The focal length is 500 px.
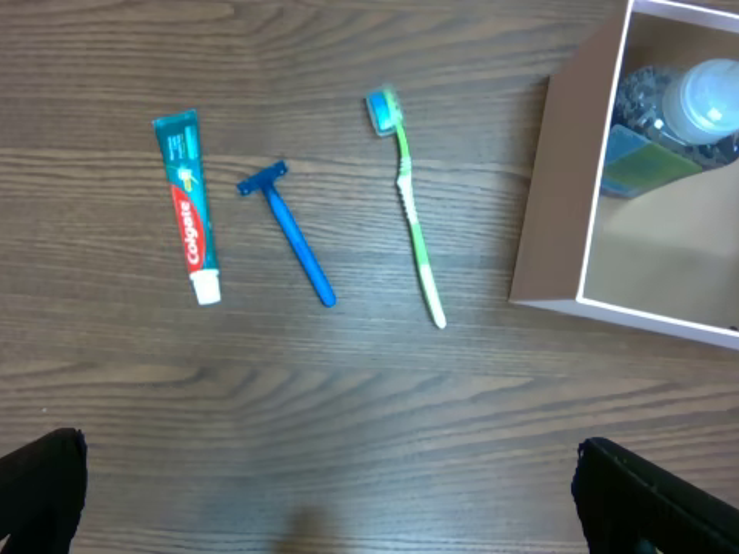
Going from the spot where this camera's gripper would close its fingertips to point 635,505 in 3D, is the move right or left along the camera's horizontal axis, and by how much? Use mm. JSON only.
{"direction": "right", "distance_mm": 49}

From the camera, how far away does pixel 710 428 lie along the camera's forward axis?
15.68 inches

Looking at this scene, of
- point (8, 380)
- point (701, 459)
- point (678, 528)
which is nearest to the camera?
point (678, 528)

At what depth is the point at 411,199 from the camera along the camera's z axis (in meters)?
0.383

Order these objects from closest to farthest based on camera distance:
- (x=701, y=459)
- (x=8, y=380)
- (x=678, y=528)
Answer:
(x=678, y=528)
(x=8, y=380)
(x=701, y=459)

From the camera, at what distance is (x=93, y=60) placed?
0.371 metres

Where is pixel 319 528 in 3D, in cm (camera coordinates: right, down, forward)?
(-3.7, 18.5, 36.4)

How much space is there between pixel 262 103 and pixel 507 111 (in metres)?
0.191

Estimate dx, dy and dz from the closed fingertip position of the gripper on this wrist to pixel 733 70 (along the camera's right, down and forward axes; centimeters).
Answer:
(17.7, -13.1, 14.9)

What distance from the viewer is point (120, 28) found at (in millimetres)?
375

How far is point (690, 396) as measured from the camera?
15.69 inches

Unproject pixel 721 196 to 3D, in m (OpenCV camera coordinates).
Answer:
(0.276, -0.064, 0.411)

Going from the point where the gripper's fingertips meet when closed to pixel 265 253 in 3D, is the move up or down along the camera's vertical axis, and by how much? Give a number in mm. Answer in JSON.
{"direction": "up", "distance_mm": 52}

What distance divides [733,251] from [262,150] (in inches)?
14.79

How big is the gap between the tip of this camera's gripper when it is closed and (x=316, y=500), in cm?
30.3

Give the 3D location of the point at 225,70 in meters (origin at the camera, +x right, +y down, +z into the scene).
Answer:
(-0.112, -0.161, 0.381)

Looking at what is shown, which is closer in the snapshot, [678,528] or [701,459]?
[678,528]

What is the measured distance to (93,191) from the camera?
36.4 centimetres

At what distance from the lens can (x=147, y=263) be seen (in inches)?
14.36

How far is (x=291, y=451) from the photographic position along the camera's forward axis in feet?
1.201

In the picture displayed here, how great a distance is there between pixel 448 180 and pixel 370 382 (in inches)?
6.51

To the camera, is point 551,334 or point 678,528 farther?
point 551,334

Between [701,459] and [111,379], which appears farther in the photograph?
[701,459]

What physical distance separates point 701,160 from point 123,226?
0.381 meters

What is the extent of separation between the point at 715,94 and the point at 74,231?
40.7cm

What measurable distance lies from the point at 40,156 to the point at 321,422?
0.964ft

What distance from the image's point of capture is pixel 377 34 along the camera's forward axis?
15.54 inches
